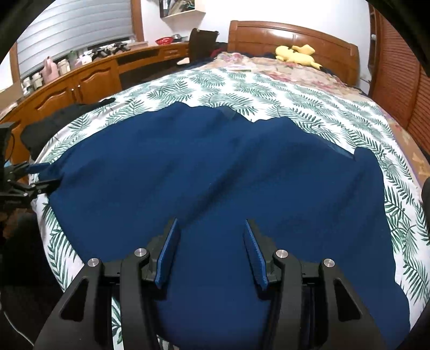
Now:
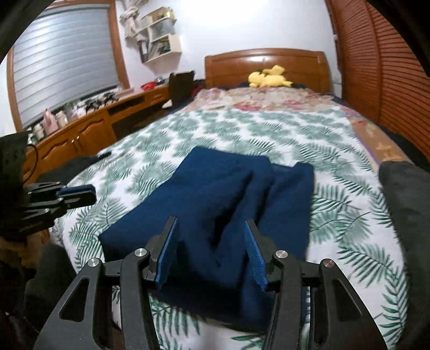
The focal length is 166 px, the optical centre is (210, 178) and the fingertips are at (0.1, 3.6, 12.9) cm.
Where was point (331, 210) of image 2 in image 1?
[393, 215]
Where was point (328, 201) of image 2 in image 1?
[388, 204]
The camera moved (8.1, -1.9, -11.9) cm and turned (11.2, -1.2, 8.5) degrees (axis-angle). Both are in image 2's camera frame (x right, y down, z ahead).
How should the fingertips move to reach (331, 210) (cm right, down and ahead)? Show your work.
In image 1: (393, 215)
Lens distortion: too large to triangulate
Depth ≈ 23.1 cm
Right of the camera ≈ 21.4 cm
Down from the camera ≈ 5.5 cm
From the fingertips = (right, down, depth) - fingertips = (21.4, 5.5, 23.1) - (0.1, 3.6, 12.9) = (21.3, 1.9, 10.2) cm
Between the fingers? no
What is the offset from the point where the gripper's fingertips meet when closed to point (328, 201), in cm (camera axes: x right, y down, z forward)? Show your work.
In image 1: (388, 204)
Lens distortion: too large to triangulate
Depth ≈ 25.1 cm
Right of the camera ≈ 22.1 cm
Down from the camera ≈ 4.3 cm
From the fingertips = (right, down, depth) - fingertips = (22.1, 4.3, 25.1) - (0.1, 3.6, 12.9) = (22.0, 0.7, 12.2) cm
Between the fingers? no
